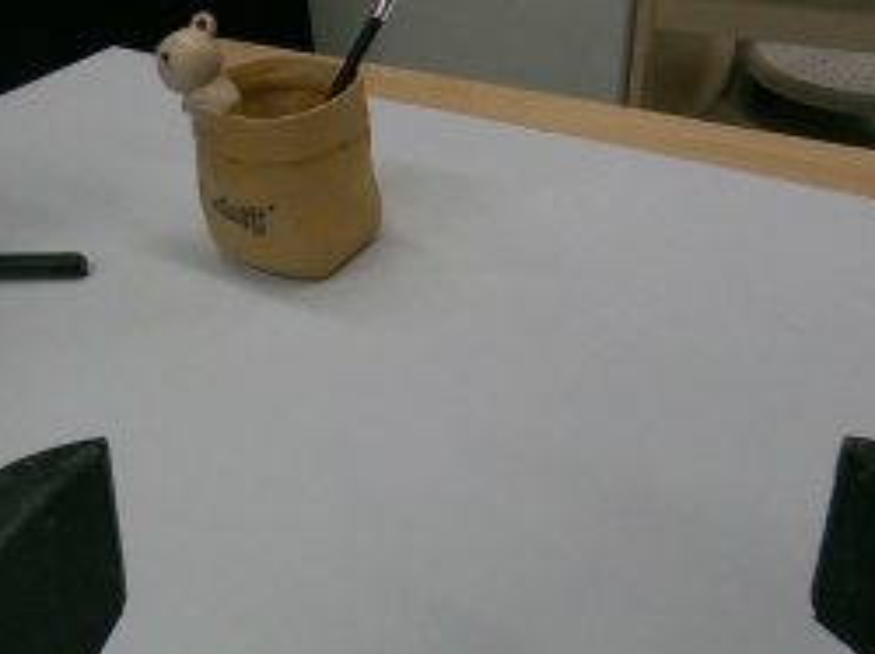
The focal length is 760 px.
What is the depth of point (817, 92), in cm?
161.7
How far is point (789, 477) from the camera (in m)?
0.242
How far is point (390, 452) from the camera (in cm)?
26.7
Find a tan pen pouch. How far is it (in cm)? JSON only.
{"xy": [288, 166], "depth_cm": 31.2}
